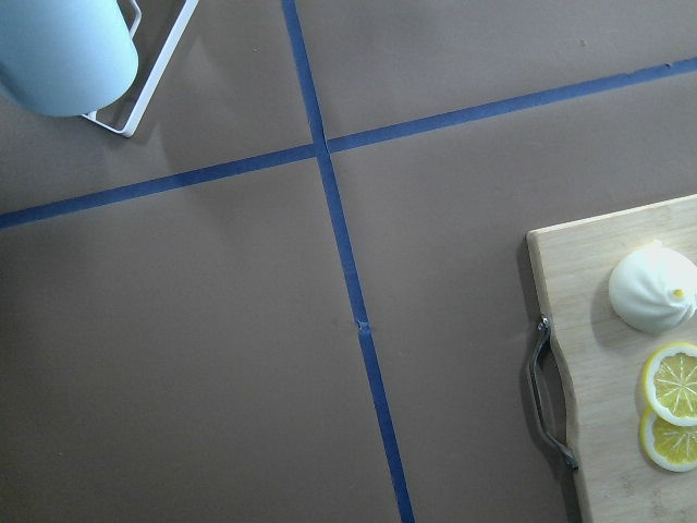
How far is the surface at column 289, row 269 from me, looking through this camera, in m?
0.370 m.
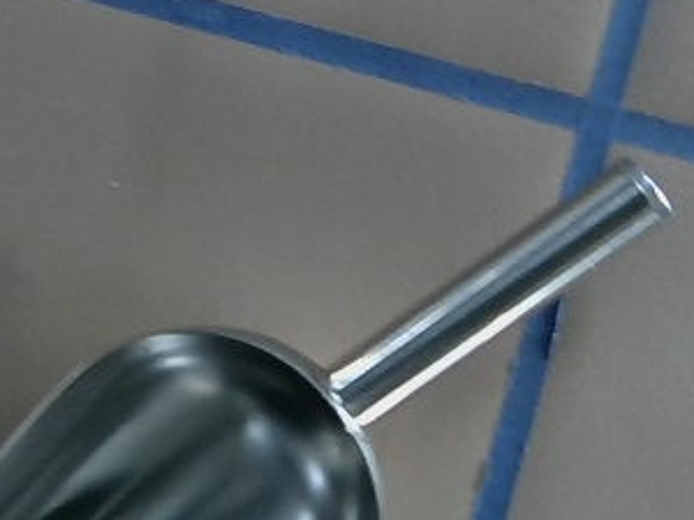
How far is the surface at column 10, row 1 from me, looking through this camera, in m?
0.318 m.
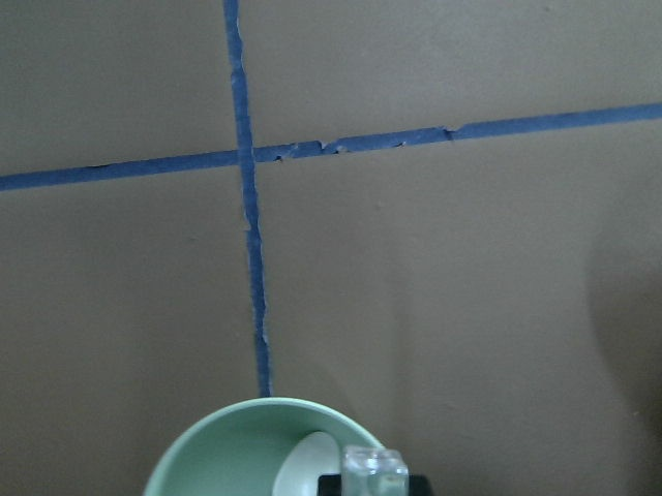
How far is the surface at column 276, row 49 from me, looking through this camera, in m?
0.310 m.
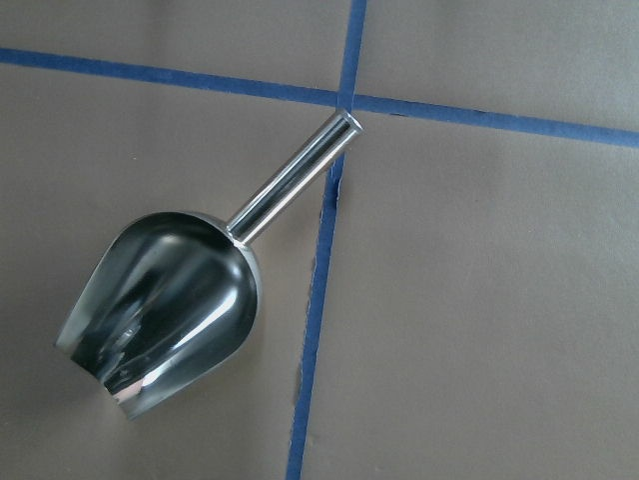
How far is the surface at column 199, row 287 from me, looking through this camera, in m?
0.285 m.
